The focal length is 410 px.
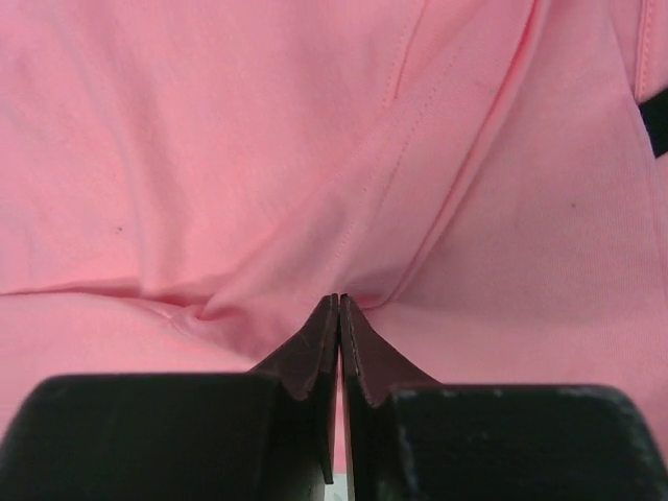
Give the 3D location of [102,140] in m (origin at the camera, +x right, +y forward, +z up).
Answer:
(-0.094, 0.160, 0.046)

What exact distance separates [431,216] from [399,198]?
12 mm

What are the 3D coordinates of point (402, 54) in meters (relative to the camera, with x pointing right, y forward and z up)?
(0.018, 0.122, 0.061)

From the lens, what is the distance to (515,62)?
11.2 cm

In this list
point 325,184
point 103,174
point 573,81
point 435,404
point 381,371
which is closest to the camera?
point 435,404

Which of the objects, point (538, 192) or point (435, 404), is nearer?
point (435, 404)

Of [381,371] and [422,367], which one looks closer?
[381,371]

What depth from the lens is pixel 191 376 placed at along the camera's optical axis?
0.112ft

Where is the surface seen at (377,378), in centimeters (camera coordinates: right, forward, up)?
(0.6, 7.6, -2.3)

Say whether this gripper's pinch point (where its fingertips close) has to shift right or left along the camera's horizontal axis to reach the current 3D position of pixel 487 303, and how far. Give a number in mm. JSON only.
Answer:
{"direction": "right", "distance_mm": 54}

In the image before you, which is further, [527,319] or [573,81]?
[527,319]

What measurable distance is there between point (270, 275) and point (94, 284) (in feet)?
0.330

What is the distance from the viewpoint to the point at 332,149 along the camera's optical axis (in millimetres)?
140

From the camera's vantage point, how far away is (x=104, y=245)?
0.601ft

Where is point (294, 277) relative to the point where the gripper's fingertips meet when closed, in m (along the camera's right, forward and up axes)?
(-0.017, 0.008, 0.010)

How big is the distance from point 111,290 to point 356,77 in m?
0.151

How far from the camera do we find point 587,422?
31 millimetres

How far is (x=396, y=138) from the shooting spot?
0.415 feet

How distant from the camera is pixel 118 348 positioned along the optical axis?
0.697 ft

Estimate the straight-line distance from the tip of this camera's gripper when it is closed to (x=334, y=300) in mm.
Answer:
8

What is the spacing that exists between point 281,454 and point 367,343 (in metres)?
0.058

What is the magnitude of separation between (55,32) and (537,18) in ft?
0.530

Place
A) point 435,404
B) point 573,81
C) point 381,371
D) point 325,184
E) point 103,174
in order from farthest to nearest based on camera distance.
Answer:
point 103,174 → point 325,184 → point 573,81 → point 381,371 → point 435,404

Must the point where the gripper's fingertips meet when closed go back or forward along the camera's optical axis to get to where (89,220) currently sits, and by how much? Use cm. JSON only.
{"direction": "forward", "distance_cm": 3.0}

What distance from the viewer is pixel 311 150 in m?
0.142

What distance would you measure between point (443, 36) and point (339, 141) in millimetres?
44

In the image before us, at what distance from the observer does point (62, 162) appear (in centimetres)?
17.0
